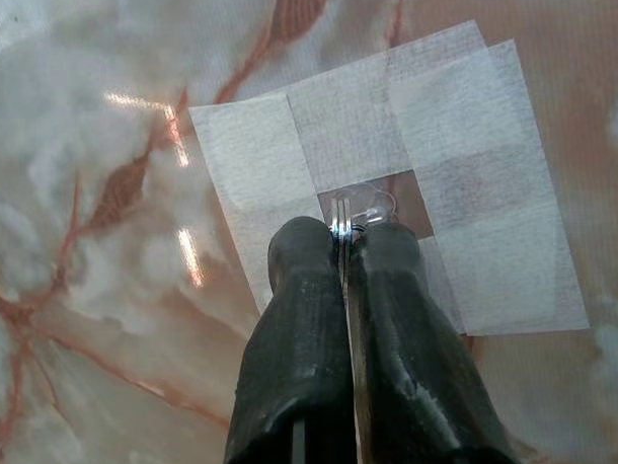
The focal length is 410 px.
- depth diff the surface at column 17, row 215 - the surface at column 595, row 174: 6.9cm
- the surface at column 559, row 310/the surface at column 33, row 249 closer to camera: The surface at column 559, row 310
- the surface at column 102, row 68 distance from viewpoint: 14.9cm
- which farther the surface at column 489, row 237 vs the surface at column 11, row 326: The surface at column 11, row 326
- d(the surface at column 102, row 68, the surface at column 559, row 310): 17.5cm
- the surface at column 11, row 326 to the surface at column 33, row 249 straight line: 5.0cm
